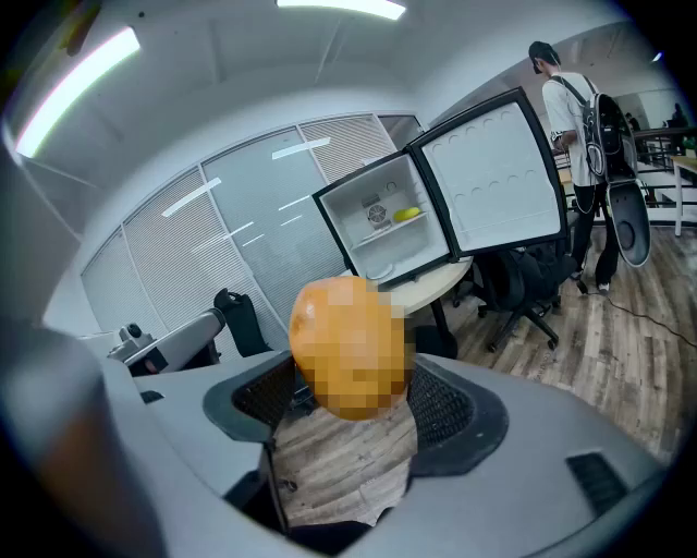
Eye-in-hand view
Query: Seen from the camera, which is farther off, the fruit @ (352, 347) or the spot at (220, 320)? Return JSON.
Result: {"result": "spot at (220, 320)"}
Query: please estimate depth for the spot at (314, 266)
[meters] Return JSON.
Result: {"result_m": 1.563}
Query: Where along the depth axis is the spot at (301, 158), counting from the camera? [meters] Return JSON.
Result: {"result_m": 1.477}
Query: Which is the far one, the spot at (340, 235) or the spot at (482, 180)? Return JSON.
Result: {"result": "spot at (340, 235)"}
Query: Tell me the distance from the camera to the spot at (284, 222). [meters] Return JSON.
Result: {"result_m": 1.455}
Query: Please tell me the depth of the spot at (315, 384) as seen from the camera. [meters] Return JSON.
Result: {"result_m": 0.075}
